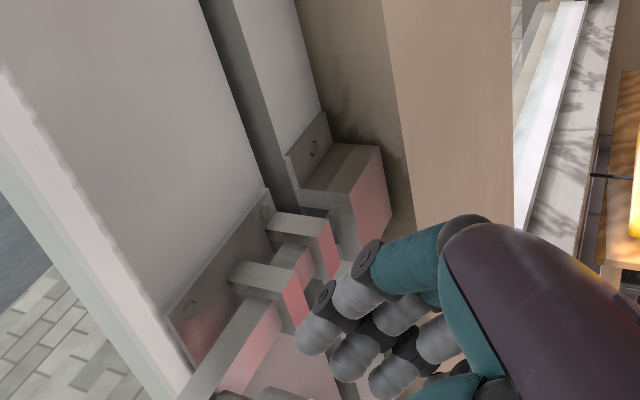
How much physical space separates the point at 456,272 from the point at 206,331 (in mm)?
130

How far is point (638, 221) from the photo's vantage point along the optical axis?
3.296ft

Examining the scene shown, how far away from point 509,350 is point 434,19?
0.22 meters

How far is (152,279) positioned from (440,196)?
0.613 feet

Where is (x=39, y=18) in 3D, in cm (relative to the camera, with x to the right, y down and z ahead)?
(-7.5, -4.8, 14.8)

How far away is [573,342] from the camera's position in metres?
0.09

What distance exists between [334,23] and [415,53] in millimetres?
47

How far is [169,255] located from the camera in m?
0.20

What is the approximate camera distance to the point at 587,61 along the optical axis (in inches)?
54.09

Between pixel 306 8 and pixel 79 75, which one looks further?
pixel 306 8

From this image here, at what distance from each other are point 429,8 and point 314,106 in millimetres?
76

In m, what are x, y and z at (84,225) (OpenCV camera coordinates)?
(-0.075, 0.008, 0.178)

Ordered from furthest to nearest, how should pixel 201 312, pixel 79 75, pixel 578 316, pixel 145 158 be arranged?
pixel 201 312, pixel 145 158, pixel 79 75, pixel 578 316

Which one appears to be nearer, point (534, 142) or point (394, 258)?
point (394, 258)

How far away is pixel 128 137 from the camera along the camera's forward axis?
179 mm

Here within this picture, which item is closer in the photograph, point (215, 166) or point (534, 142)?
point (215, 166)

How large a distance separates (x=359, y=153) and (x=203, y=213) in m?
0.09

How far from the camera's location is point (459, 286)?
4.62 inches

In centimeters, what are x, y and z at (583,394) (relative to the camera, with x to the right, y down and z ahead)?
(3.8, 2.8, 8.0)

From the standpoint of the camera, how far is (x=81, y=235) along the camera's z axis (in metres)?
0.18

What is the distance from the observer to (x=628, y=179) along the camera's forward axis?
112.2 centimetres

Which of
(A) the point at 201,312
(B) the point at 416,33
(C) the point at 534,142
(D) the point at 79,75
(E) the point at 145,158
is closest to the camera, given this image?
(D) the point at 79,75

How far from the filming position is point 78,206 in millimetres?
171
